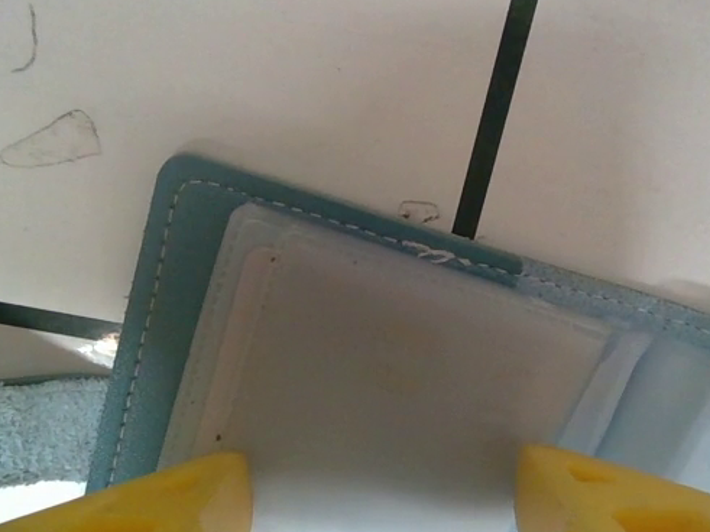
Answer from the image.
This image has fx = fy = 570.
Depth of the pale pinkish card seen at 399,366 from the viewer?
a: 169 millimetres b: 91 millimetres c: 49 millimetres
b: 91 millimetres
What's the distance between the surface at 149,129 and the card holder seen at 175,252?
19 millimetres
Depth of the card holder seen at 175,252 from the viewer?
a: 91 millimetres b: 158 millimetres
a: 91 millimetres
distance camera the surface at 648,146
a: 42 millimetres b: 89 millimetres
b: 89 millimetres
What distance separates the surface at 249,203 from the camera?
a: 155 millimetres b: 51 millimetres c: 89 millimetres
c: 89 millimetres
